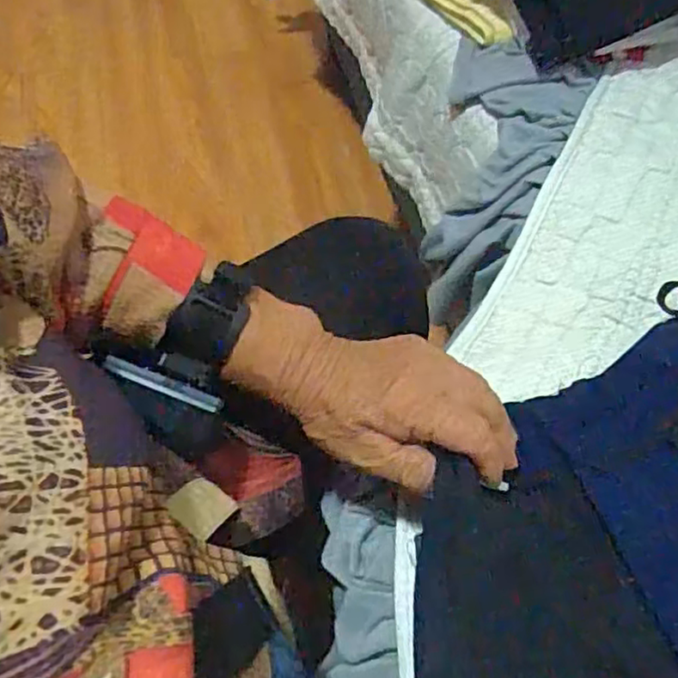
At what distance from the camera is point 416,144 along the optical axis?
71.3 cm

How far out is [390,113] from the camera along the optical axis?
2.439 feet

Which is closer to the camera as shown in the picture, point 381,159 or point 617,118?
point 617,118

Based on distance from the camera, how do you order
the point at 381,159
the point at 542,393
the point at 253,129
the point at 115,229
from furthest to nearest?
the point at 253,129 > the point at 381,159 > the point at 542,393 > the point at 115,229

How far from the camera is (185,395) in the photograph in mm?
360

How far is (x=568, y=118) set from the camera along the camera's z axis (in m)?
0.561

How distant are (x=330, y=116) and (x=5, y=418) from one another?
127.6 centimetres

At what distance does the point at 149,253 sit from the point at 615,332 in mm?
337

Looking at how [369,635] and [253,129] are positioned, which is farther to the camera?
[253,129]

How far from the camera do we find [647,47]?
611 mm

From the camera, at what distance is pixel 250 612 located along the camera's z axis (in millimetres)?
301

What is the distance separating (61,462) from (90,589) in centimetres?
4.2

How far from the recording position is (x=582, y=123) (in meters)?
0.561

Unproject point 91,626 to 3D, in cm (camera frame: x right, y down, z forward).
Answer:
(-7.0, 8.2, 19.7)

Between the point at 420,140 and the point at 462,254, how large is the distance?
0.193 meters

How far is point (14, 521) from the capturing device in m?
0.196

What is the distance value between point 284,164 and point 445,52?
2.932ft

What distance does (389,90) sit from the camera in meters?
0.751

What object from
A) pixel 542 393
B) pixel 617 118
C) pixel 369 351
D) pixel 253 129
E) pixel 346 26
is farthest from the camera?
pixel 253 129

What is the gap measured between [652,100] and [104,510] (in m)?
0.581

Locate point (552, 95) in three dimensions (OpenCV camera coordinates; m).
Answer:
(0.192, -0.218, 0.569)

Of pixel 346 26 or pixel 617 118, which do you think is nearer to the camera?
pixel 617 118

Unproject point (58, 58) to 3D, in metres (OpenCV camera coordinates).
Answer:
(-0.589, -0.596, 1.388)
